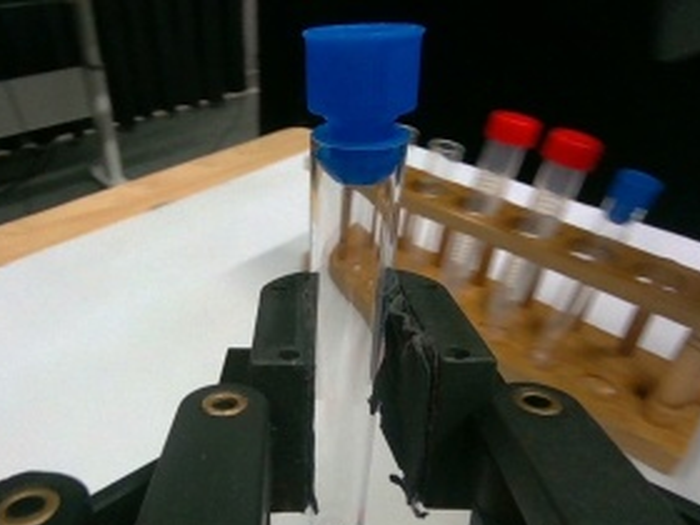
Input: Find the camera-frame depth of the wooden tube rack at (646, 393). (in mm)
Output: Its depth is about 278 mm.
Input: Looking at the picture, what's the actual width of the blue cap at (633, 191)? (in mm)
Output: My estimate is 17 mm.
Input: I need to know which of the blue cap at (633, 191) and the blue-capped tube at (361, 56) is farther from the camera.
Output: It would be the blue cap.
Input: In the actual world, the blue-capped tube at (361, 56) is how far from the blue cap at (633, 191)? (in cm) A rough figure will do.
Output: Around 22 cm, point to point.
